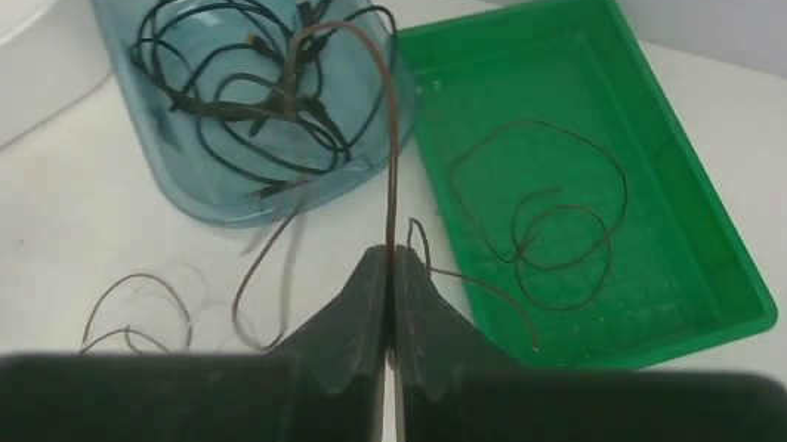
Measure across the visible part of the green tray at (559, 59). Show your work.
True size: about 24.3 cm
Opposite edges: (446, 224), (689, 146)
Apparent size = sqrt((689 - 446)^2 + (224 - 146)^2) = 255 px
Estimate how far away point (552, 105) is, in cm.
62.8
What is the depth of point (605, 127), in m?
0.62
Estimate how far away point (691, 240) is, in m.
0.55
